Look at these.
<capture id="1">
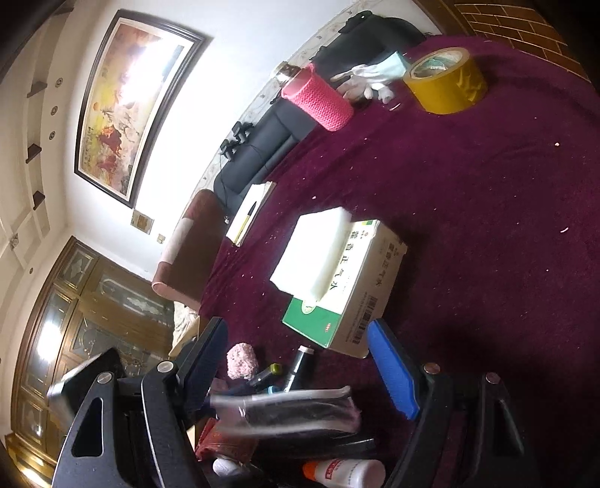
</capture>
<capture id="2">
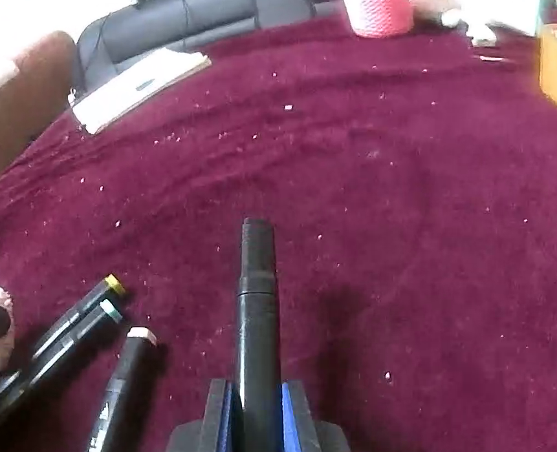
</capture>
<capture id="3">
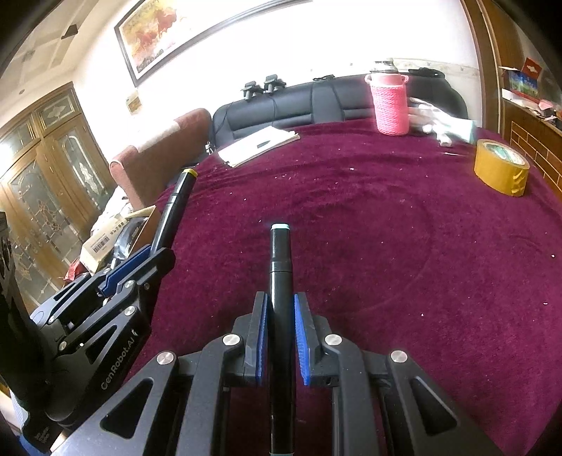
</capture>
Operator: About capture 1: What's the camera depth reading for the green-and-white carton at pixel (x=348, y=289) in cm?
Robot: 16.0
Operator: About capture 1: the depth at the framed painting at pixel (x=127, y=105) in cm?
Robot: 121.3
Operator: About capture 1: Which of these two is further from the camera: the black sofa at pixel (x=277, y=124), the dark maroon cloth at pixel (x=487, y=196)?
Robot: black sofa
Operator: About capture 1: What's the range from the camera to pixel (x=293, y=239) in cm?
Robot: 23.8
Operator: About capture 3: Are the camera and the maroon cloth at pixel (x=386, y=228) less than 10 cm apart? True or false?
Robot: False
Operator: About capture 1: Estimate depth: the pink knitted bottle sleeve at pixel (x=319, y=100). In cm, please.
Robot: 37.4
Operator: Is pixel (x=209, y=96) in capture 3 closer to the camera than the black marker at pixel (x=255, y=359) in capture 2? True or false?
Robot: False
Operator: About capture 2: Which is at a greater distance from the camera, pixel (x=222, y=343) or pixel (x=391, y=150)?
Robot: pixel (x=391, y=150)
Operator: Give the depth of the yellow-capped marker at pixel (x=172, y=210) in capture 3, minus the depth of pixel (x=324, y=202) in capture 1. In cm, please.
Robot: -17.5
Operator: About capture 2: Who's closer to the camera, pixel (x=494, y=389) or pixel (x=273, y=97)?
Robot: pixel (x=494, y=389)
